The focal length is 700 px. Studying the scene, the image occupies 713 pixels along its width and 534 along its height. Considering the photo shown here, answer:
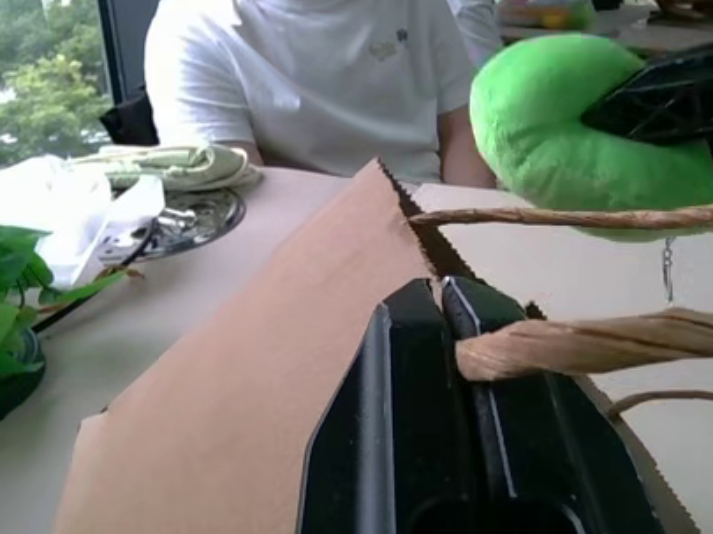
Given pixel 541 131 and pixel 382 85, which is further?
pixel 382 85

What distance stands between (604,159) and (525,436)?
0.528 ft

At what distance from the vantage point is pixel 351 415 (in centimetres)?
6.6

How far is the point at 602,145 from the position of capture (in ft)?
0.674

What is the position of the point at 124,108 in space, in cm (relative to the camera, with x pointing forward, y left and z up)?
(85.4, 28.1, 19.2)

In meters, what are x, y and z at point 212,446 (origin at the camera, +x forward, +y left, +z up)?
(0.180, 0.037, -0.046)

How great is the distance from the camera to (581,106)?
206 mm

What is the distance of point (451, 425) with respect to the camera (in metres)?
0.062

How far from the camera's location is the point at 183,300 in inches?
19.51

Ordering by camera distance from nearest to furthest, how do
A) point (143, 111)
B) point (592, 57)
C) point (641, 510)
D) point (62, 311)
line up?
point (641, 510) < point (592, 57) < point (62, 311) < point (143, 111)

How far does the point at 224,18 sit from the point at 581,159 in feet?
2.486

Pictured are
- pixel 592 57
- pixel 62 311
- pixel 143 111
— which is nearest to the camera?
pixel 592 57

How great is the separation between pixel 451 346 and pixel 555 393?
1.1cm

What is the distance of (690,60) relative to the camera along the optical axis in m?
0.199

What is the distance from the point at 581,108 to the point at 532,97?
15 mm

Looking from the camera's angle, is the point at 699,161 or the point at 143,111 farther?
the point at 143,111

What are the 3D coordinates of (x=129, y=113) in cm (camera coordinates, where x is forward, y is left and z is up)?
(85.6, 27.5, 18.6)

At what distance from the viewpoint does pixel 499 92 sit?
21.1 centimetres

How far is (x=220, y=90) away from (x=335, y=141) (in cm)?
15.2

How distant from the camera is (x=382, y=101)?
0.910m

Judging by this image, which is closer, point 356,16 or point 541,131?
point 541,131

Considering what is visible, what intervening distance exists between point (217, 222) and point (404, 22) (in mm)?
447

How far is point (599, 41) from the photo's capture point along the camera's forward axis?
0.211 meters
